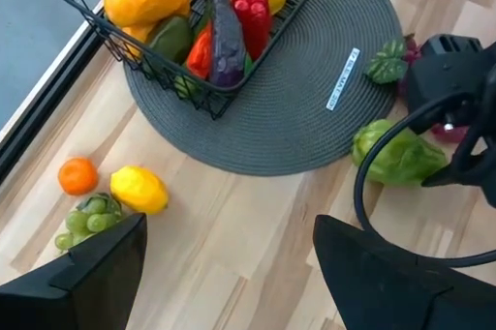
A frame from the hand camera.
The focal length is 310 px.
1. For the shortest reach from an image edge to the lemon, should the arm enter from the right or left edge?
Left.
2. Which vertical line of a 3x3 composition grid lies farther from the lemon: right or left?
Right.
